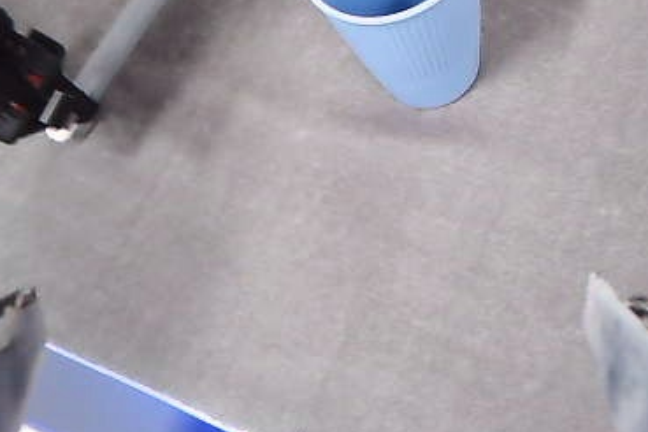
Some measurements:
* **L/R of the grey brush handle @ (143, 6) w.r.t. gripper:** Left
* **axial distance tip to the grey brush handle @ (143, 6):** 39 centimeters
